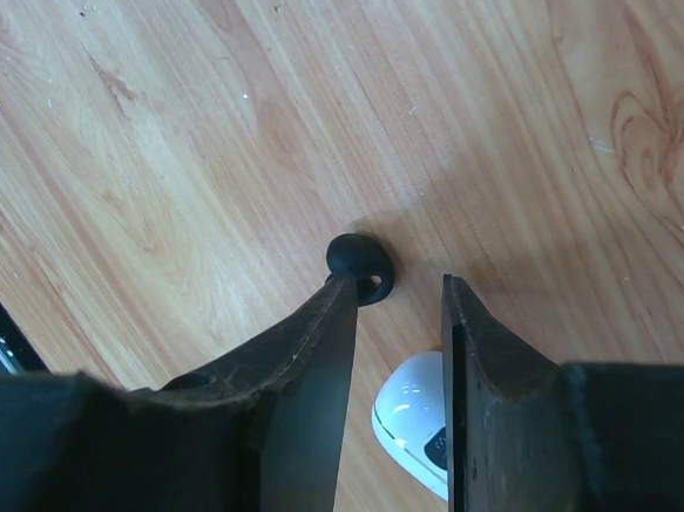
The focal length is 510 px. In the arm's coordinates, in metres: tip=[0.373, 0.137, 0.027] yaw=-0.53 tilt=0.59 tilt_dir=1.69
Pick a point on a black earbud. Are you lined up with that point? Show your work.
Black earbud: pixel (360, 265)
Where the gripper would land: (410, 268)
Gap right in the picture ≈ -0.013 m
Gap up in the picture ≈ 0.003 m
Picture right, in the arm's axes = (cos(yaw), sin(yaw)) = (cos(-0.53), sin(-0.53)) = (0.863, -0.506)
Picture up, in the arm's axes = (-sin(yaw), cos(yaw)) = (0.506, 0.863)
Move = gap right × picture right + gap up × picture up = -0.013 × (0.863, -0.506) + 0.003 × (0.506, 0.863) = (-0.010, 0.009) m
Target = tip + move = (0.373, 0.137) + (-0.010, 0.009) = (0.363, 0.146) m
Length of the move = √((-0.010)² + 0.009²) = 0.013 m
Lined up (within 0.02 m)? 0.013 < 0.02, so yes
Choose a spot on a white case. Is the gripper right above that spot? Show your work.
White case: pixel (418, 417)
Where the gripper would land: (410, 268)
Gap right in the picture ≈ 0.011 m
Gap up in the picture ≈ -0.039 m
Picture right, in the arm's axes = (cos(yaw), sin(yaw)) = (cos(-0.53), sin(-0.53)) = (0.863, -0.506)
Picture up, in the arm's axes = (-sin(yaw), cos(yaw)) = (0.506, 0.863)
Move = gap right × picture right + gap up × picture up = 0.011 × (0.863, -0.506) + (-0.039) × (0.506, 0.863) = (-0.010, -0.039) m
Target = tip + move = (0.373, 0.137) + (-0.010, -0.039) = (0.363, 0.098) m
Length of the move = √((-0.010)² + (-0.039)²) = 0.040 m
Lined up (within 0.02 m)? 0.040 ≥ 0.02, so no
